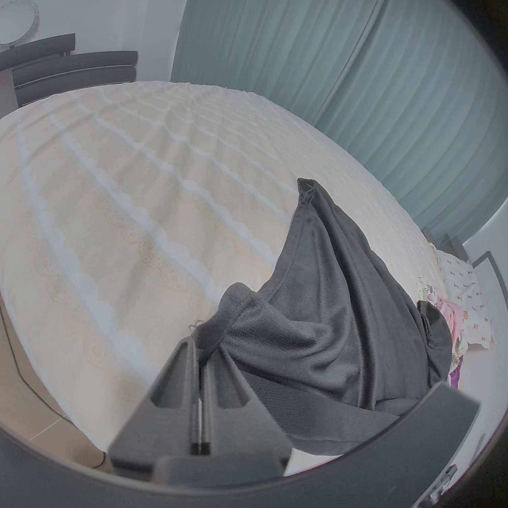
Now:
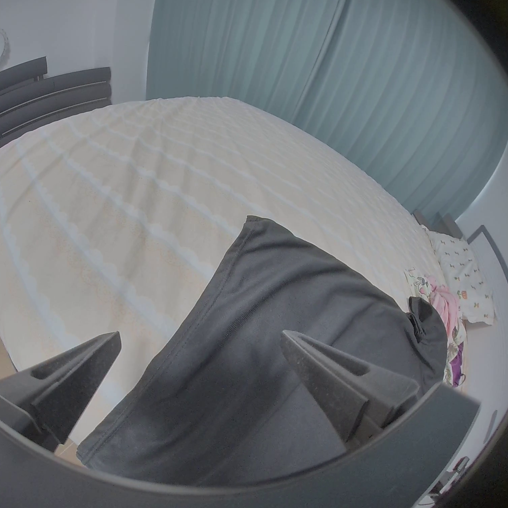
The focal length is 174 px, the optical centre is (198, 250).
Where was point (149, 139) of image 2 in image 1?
[181, 112]
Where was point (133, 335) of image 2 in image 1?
[162, 281]
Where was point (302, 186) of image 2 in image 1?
[325, 178]
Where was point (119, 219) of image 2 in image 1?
[152, 171]
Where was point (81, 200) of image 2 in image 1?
[112, 151]
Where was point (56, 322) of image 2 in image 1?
[70, 260]
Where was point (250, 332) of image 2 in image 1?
[285, 295]
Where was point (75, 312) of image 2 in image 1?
[94, 251]
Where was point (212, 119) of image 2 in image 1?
[239, 108]
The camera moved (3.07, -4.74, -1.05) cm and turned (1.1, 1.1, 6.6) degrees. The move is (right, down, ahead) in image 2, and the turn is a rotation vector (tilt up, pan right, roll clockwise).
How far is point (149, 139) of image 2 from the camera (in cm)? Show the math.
Same point in image 1: (181, 112)
Lens distortion: too large to triangulate
Depth by eye ≈ 35.5 cm
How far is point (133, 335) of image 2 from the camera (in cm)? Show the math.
Same point in image 1: (162, 281)
Lens distortion: too large to triangulate
Depth by eye ≈ 14.4 cm
